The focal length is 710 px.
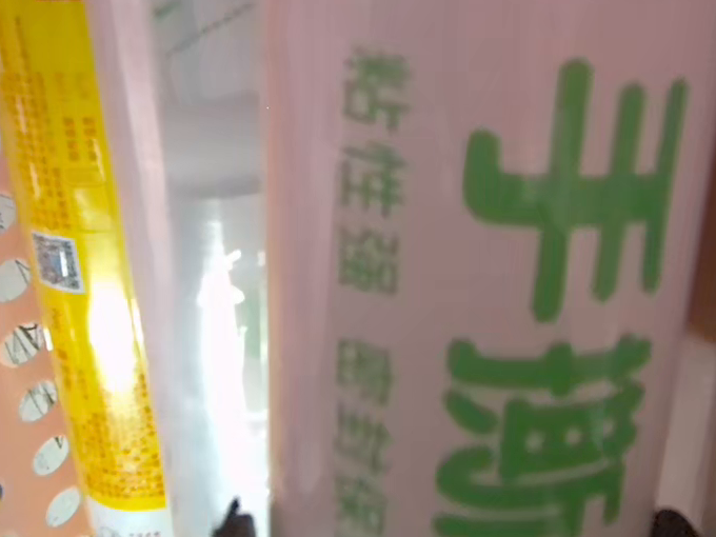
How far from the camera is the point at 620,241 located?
0.054 meters

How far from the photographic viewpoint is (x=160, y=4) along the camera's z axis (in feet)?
0.282

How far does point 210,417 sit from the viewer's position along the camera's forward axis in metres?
0.118

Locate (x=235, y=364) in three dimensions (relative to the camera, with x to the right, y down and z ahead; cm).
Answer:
(-1.7, 1.2, 11.2)

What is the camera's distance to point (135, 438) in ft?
0.514

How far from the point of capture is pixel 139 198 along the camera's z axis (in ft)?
0.332

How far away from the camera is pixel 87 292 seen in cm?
14.1

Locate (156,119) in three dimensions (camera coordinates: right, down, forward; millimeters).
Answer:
(-25, -18, 94)

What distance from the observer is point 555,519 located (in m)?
0.065

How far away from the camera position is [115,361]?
148mm

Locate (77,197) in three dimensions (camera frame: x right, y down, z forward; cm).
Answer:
(-4.9, -1.3, 13.3)

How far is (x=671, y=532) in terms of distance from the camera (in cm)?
8.2
